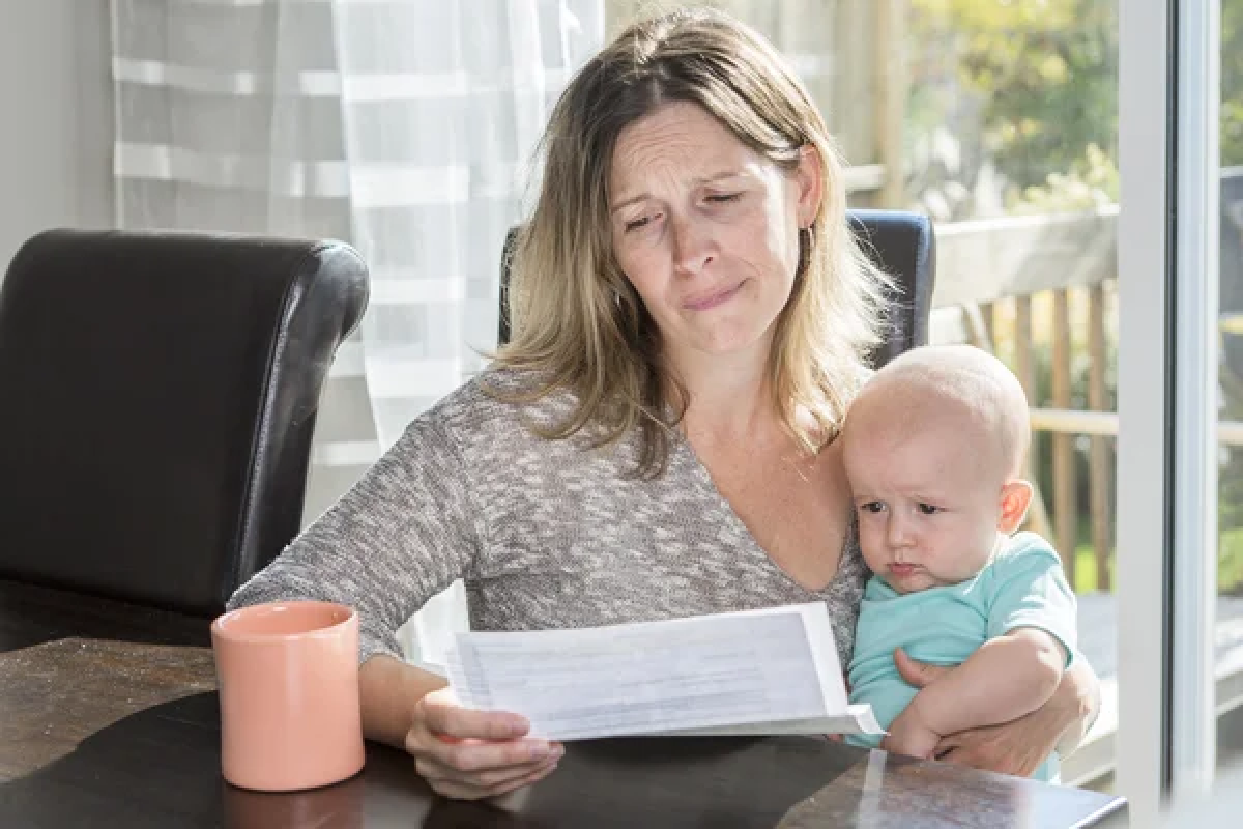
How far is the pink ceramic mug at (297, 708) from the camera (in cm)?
106.8
